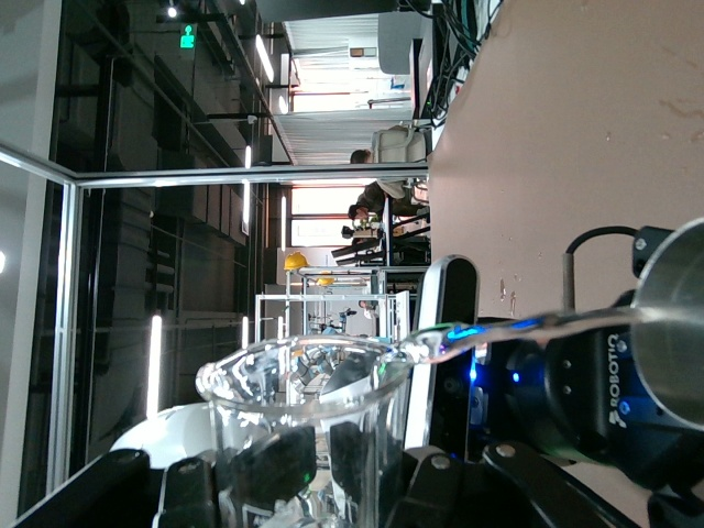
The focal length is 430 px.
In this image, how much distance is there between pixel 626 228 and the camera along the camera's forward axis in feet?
1.124

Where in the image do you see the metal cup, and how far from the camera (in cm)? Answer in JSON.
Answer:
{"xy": [673, 331], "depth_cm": 13.8}

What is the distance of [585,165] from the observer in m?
0.407

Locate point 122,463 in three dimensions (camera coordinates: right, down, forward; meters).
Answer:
(-0.054, 0.046, 0.099)

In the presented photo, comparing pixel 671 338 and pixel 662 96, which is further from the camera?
pixel 662 96

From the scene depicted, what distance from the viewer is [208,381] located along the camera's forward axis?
111 millimetres

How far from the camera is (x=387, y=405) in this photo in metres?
0.100

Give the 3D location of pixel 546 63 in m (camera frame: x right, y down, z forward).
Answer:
(0.223, -0.236, 0.491)

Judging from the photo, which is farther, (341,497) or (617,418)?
(617,418)

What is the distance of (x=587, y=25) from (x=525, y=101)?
0.156 meters

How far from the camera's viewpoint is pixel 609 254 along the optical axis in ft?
1.212

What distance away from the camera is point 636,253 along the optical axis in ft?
0.648

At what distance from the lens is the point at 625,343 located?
167 mm

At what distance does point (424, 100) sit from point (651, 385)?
112.6 centimetres

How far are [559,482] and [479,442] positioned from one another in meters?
0.116

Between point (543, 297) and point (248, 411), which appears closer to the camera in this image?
point (248, 411)

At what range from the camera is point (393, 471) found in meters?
0.106

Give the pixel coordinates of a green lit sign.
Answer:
(187, 34)

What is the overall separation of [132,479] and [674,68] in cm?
38.2
